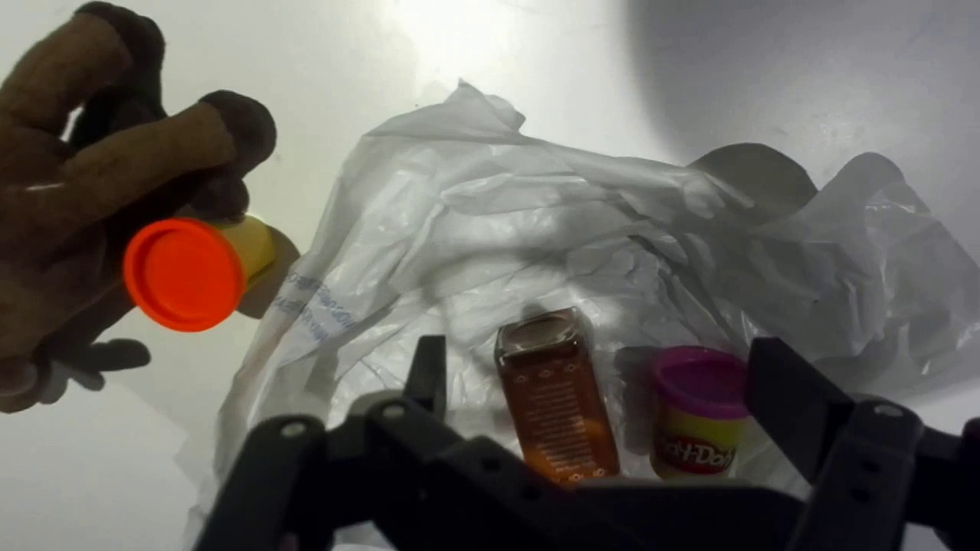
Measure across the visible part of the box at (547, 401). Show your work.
Real size: about 4.2 cm
Opposite edges: (510, 411), (598, 389)
Size in pixels = sqrt((598 - 510)^2 + (411 - 389)^2) = 91 px
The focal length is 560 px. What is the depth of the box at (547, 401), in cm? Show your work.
Distance = focal length * real size / size in pixels = 560 * 4.2 / 91 = 25.8 cm
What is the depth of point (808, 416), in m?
0.13
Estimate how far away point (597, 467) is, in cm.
26.4
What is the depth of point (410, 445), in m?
0.10
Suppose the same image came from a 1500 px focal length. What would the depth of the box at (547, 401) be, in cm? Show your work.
Distance = focal length * real size / size in pixels = 1500 * 4.2 / 91 = 69.2 cm
